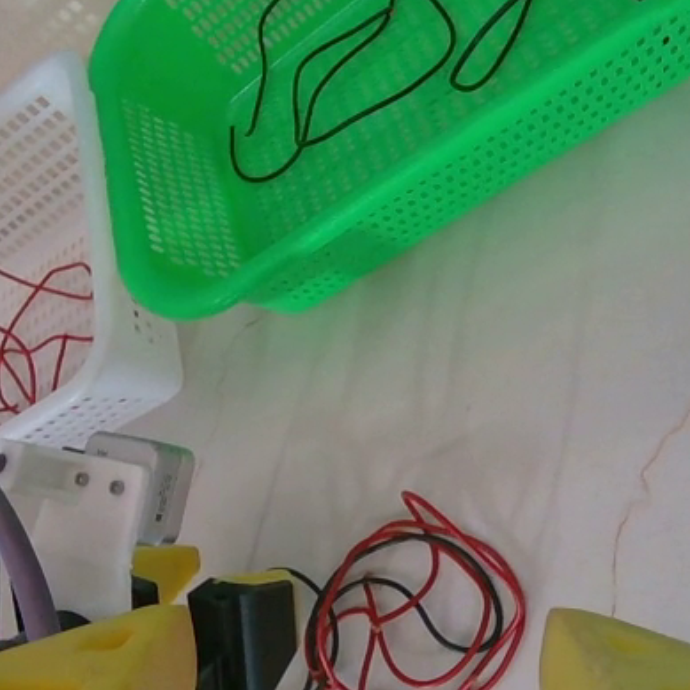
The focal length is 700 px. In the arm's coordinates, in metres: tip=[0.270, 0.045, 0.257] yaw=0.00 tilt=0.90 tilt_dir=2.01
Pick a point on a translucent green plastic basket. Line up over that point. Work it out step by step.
Translucent green plastic basket: pixel (469, 126)
Spot straight below the gripper: (638, 630)
Error right in the picture ≈ -0.030 m
Error up in the picture ≈ 0.201 m
Picture right, in the arm's axes = (cos(yaw), sin(yaw)) = (cos(0.00), sin(0.00)) = (1.000, 0.000)
Picture up, in the arm's axes = (-sin(yaw), cos(yaw)) = (0.000, 1.000)
Move = error right × picture right + error up × picture up = -0.030 × (1.000, 0.000) + 0.201 × (0.000, 1.000) = (-0.030, 0.201) m
Goal = tip + move = (0.270, 0.045) + (-0.030, 0.201) = (0.240, 0.246) m
Length of the move = √((-0.030)² + 0.201²) = 0.203 m
Lined up before the move (within 0.02 m)? 0.203 ≥ 0.02, so no
